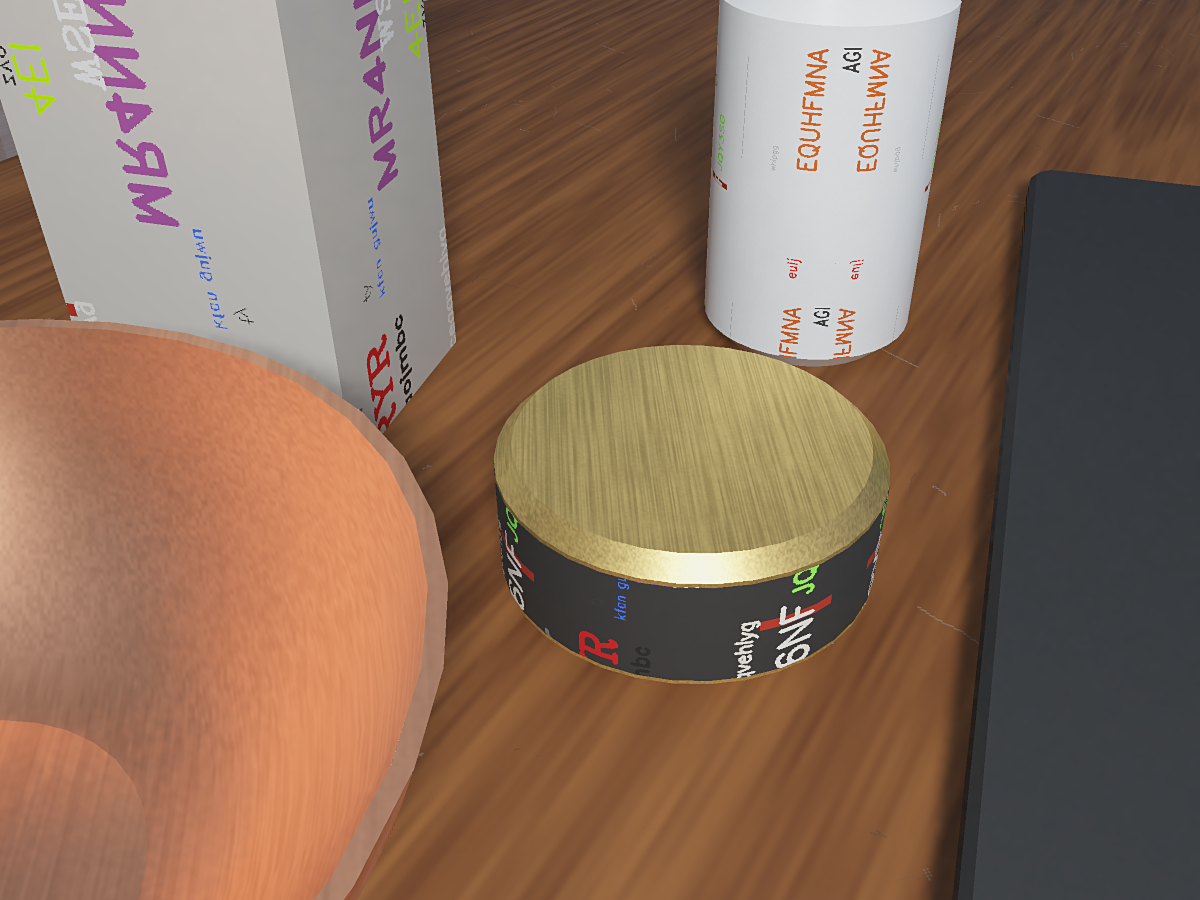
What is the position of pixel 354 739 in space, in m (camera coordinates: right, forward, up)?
(-0.040, 0.183, -0.047)

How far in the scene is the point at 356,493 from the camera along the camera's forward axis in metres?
0.202

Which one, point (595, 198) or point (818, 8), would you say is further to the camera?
point (595, 198)

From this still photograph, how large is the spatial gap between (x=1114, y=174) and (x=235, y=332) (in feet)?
1.139

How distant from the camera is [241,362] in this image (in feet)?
0.724

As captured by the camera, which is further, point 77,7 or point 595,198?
point 595,198

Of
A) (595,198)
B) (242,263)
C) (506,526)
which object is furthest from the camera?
(595,198)

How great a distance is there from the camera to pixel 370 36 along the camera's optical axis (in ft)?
0.867

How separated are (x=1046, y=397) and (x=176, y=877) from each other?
9.13 inches

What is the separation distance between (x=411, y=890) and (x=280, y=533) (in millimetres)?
71

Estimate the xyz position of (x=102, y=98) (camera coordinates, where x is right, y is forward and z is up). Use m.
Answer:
(-0.110, 0.251, 0.078)

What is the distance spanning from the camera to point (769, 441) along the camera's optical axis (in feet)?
0.793

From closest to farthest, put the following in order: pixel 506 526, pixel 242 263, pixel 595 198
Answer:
pixel 506 526, pixel 242 263, pixel 595 198

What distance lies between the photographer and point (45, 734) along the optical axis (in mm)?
219

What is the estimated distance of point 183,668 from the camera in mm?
223

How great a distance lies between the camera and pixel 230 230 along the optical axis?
261mm

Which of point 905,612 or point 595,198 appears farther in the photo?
point 595,198

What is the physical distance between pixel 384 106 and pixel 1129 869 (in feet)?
0.738

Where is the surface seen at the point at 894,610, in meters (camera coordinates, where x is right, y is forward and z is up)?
(0.065, 0.250, -0.035)

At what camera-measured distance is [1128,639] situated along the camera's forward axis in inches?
8.87

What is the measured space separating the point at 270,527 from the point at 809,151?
164mm

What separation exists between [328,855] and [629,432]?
11.1 cm

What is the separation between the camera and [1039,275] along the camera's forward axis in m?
0.352
